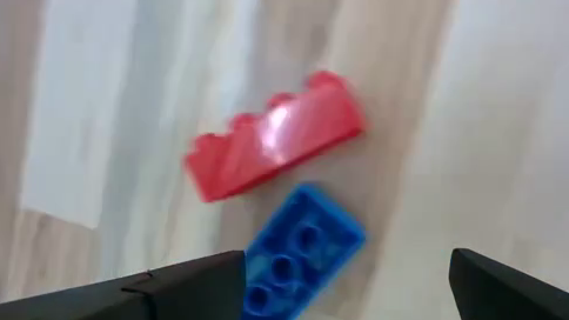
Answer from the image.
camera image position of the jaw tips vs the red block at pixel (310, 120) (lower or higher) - lower
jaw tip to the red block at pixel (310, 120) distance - 0.060 m
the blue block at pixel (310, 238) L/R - left
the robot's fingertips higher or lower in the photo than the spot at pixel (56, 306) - higher
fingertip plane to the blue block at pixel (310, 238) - 0.042 m
